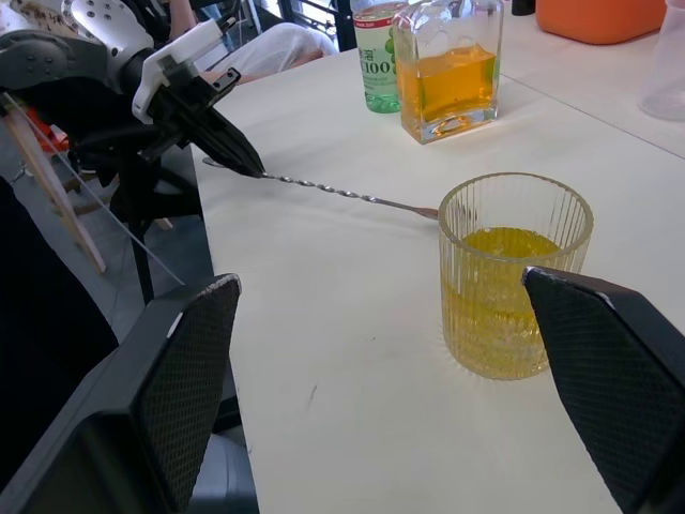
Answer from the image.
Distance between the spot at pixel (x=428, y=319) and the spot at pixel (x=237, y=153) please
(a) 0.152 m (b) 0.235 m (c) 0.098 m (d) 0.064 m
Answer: b
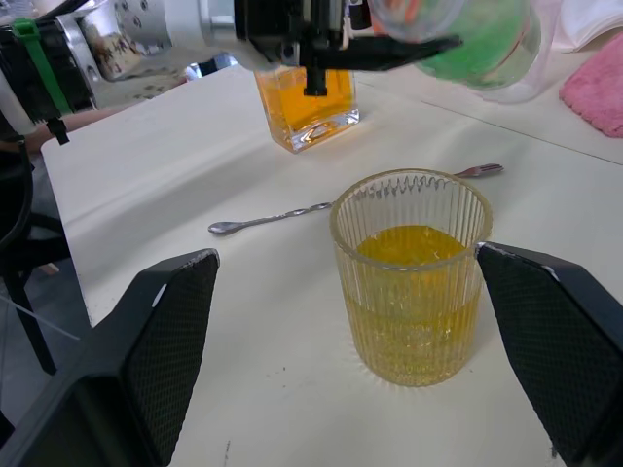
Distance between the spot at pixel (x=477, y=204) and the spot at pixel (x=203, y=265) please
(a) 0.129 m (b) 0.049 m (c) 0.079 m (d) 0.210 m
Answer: a
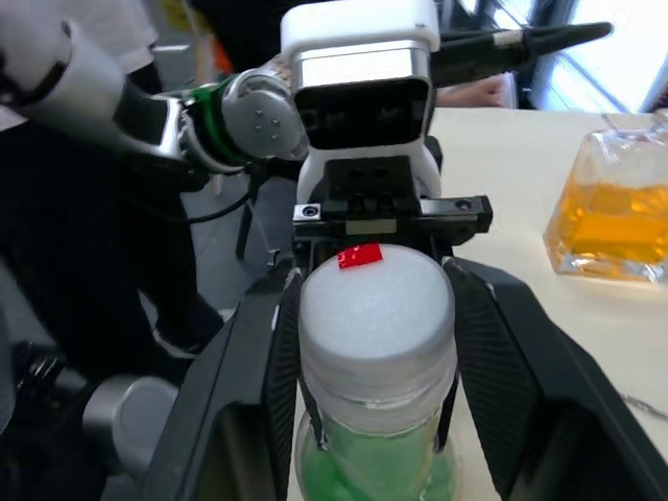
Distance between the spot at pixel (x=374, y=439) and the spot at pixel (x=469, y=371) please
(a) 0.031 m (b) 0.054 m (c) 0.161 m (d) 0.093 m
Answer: a
